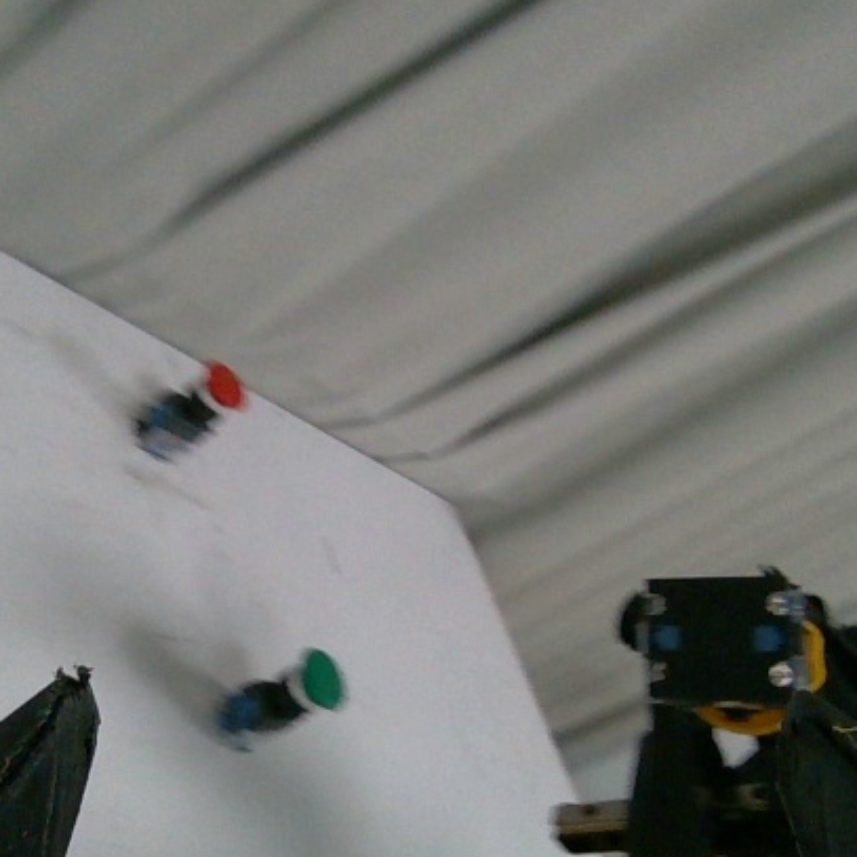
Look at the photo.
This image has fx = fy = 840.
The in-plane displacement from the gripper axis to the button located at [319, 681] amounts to 26 mm to the left and 258 mm down.
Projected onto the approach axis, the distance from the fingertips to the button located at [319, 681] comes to 291 mm.
